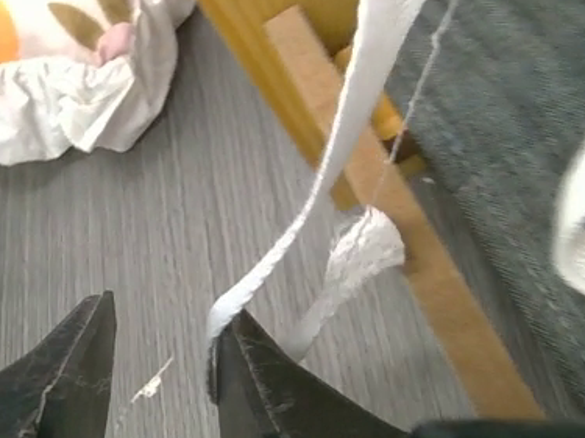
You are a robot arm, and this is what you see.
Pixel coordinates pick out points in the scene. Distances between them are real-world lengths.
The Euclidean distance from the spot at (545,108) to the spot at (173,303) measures 0.16 m.
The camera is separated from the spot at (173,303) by 0.27 m.
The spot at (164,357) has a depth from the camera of 0.26 m.
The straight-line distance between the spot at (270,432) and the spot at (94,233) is 0.24 m.
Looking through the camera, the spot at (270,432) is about 0.08 m away.
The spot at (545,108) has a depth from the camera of 0.16 m.
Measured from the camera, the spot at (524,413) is 0.12 m away.
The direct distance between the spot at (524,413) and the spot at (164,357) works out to 0.17 m.
